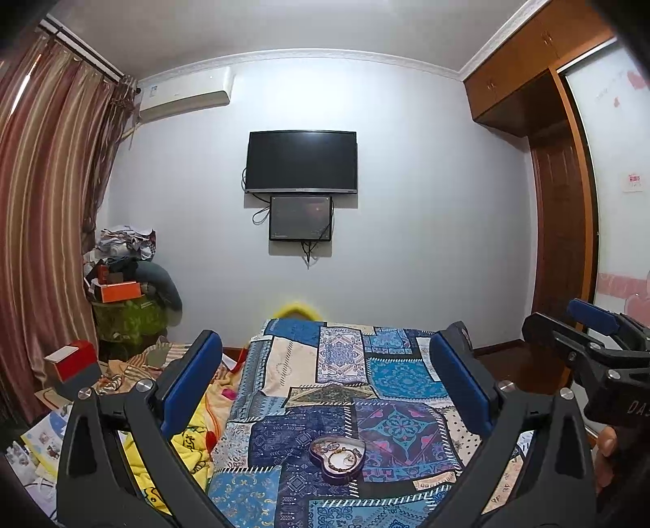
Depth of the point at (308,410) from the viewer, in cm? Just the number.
46.9
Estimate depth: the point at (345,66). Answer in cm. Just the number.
153.9
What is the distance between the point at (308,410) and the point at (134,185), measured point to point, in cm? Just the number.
208.4
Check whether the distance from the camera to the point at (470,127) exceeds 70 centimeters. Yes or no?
yes
